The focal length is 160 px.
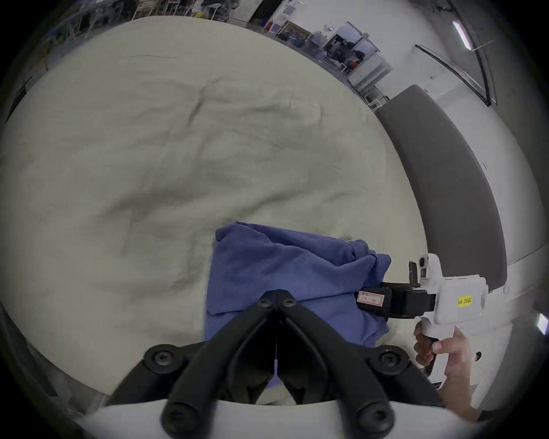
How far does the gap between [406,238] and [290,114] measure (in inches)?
20.49

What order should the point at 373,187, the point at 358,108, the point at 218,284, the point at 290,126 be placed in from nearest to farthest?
the point at 218,284, the point at 290,126, the point at 373,187, the point at 358,108

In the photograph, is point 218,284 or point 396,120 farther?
point 396,120

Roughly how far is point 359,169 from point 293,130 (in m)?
0.21

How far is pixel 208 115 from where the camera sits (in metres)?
0.19

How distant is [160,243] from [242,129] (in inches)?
7.37

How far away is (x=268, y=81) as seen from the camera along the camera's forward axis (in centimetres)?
30.1

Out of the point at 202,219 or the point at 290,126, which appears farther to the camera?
the point at 290,126

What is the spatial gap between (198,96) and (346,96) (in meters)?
0.83

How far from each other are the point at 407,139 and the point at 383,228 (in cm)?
95.2

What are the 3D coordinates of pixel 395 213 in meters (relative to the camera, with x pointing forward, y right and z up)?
(0.427, 0.387, 0.020)

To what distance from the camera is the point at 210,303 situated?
131 mm

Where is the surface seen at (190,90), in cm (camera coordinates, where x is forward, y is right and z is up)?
(18.7, -13.7, 21.2)

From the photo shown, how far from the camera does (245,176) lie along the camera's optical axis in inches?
7.55

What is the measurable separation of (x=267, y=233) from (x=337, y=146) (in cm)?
29.4

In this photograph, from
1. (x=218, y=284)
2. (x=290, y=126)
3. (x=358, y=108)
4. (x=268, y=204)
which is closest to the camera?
(x=218, y=284)

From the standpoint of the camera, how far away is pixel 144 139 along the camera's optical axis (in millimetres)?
137

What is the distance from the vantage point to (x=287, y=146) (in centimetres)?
24.9

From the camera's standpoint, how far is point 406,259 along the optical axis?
391mm

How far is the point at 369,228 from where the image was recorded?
0.998ft

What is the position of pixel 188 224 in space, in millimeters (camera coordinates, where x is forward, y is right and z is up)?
(143, -84, -4)

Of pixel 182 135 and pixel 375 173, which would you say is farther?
pixel 375 173

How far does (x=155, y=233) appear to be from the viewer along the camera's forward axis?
125 millimetres
